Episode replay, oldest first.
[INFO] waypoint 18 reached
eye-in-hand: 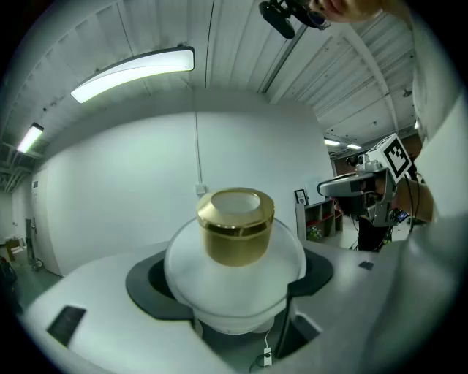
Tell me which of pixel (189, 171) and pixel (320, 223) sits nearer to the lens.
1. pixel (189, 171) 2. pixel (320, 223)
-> 1
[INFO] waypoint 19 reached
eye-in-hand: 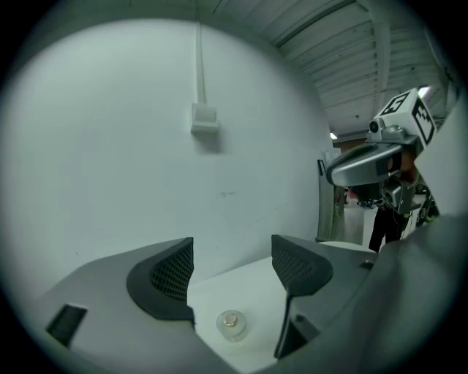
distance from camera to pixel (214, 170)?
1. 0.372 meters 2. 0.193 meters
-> 1
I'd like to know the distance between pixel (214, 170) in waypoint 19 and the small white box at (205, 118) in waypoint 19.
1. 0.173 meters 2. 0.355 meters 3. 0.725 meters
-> 1
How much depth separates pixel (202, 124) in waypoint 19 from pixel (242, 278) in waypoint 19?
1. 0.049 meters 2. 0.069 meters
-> 1
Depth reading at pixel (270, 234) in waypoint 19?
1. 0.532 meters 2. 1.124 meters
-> 1
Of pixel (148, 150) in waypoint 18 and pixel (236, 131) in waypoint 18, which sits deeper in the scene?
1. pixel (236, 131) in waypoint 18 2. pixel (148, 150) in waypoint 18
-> 1
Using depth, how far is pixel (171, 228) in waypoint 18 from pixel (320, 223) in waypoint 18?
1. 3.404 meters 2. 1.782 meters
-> 2
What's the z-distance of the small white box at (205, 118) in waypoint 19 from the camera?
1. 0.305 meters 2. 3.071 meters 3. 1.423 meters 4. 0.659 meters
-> 1
